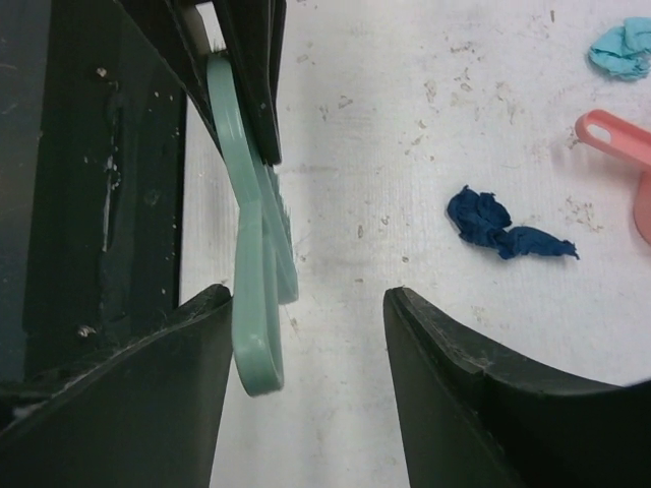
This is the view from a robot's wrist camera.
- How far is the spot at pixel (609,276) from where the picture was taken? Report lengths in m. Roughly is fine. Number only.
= 0.37
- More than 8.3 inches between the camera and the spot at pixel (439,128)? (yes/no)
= yes
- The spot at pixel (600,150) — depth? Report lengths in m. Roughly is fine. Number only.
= 0.39
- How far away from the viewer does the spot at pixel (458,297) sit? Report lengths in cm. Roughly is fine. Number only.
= 37
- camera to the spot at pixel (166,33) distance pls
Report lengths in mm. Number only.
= 149
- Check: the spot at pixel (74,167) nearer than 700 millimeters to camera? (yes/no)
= yes
